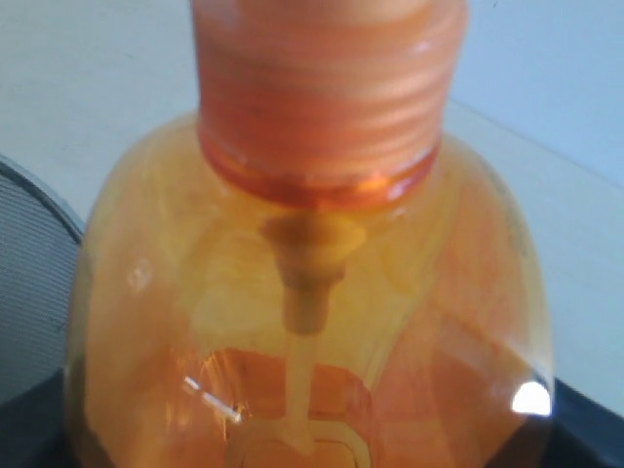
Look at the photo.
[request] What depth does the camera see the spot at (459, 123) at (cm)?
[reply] It's about 50.9 centimetres away.
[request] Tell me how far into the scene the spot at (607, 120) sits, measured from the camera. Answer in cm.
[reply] Roughly 48.8 centimetres.
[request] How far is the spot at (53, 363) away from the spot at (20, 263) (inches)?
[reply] Best guess: 1.7 inches.
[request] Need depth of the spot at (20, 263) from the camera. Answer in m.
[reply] Roughly 0.201 metres from the viewpoint.
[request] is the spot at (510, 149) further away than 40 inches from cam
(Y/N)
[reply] N
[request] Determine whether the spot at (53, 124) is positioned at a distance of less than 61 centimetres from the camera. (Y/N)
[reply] Y
